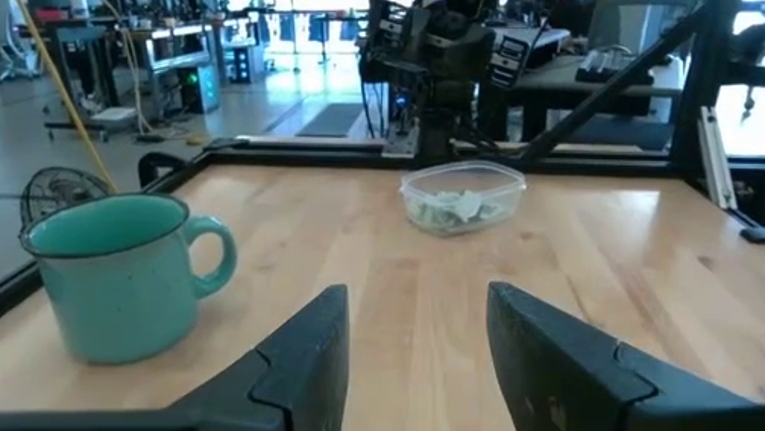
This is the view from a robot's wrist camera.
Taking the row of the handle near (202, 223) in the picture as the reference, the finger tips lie below it.
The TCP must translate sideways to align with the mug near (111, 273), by 18.2 cm left.
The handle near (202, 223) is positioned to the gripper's left.
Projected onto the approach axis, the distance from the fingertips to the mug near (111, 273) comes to 19.3 cm.
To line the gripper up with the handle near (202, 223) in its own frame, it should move 14.6 cm left and 8.9 cm down.
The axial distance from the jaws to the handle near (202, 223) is 27.3 cm.
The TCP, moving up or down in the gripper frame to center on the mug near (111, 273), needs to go 9.4 cm down.
